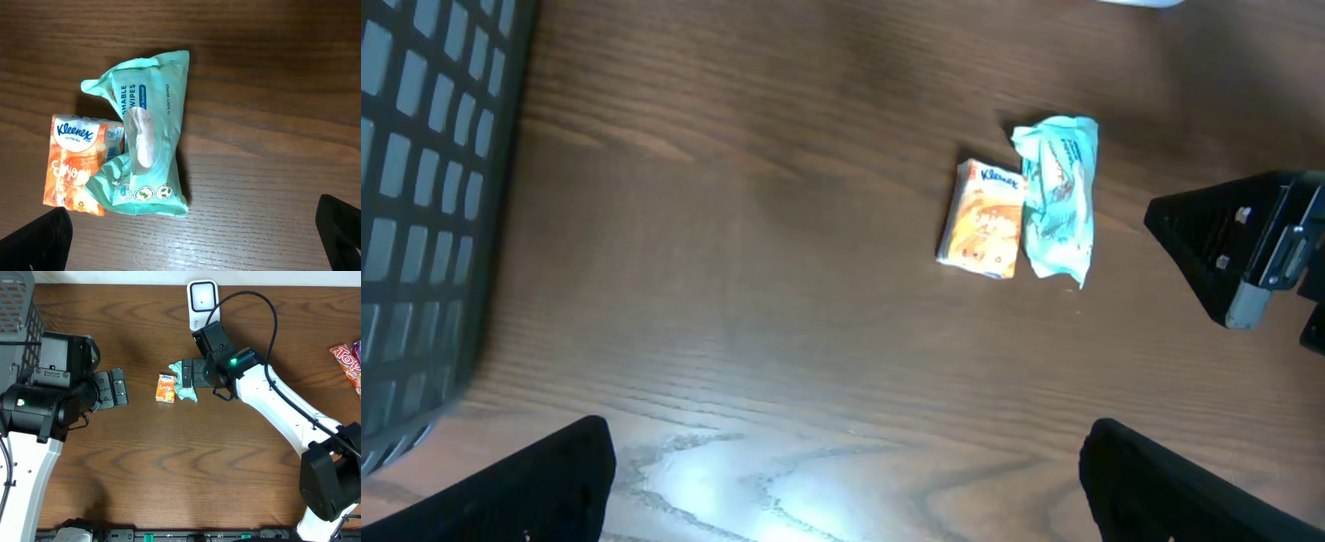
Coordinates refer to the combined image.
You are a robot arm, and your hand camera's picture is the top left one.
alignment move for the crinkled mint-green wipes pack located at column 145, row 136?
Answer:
0.028 meters to the left and 0.002 meters up
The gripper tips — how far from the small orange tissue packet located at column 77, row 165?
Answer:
0.118 meters
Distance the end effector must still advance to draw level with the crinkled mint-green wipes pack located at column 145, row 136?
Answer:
0.078 meters
